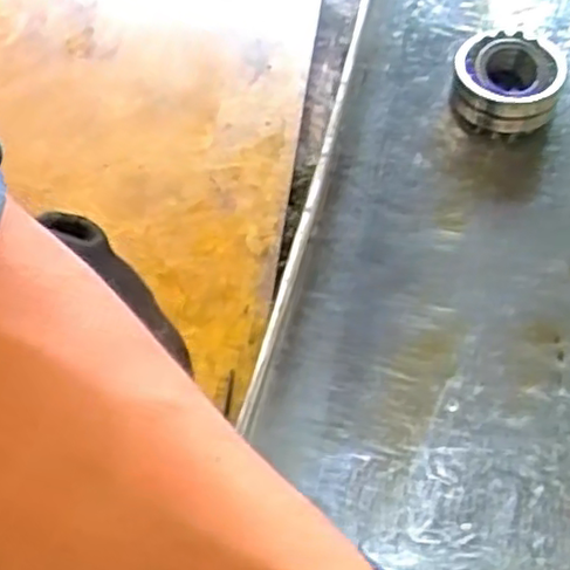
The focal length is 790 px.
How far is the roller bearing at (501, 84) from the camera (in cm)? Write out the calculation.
Edge pixels: (451, 81), (565, 81)
Real span: about 12.5 cm
Apparent span = 565 - 451 = 114 px
Distance = focal length * real span / apparent span = 790 * 12.5 / 114 = 86.6 cm
